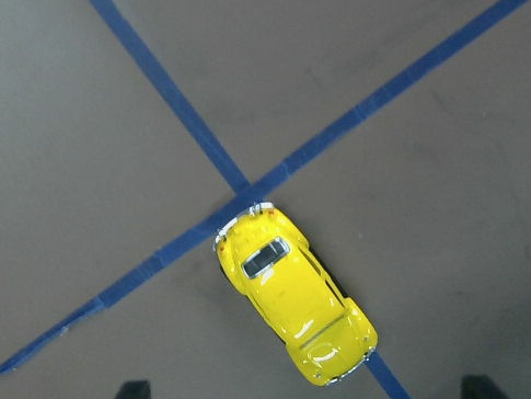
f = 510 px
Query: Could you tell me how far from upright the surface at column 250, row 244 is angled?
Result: 51°.
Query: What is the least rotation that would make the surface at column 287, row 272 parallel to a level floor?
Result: 13°.
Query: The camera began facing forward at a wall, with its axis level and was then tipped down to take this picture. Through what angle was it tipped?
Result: 82°.
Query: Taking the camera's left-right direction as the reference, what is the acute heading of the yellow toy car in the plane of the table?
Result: 53°.
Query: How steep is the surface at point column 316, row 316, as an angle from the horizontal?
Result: 15°.
